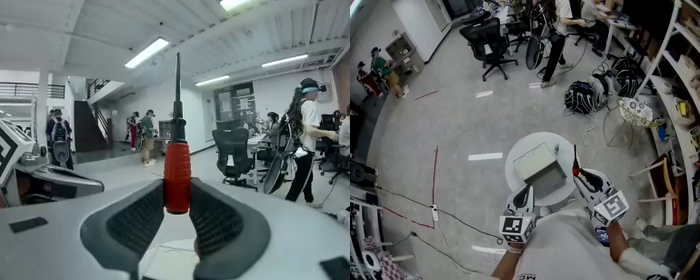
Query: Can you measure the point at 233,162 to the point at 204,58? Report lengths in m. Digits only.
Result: 2.8
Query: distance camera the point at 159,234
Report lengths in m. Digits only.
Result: 1.4
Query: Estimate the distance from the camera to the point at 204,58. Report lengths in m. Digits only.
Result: 3.2
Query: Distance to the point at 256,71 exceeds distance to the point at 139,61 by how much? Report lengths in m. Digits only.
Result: 1.3
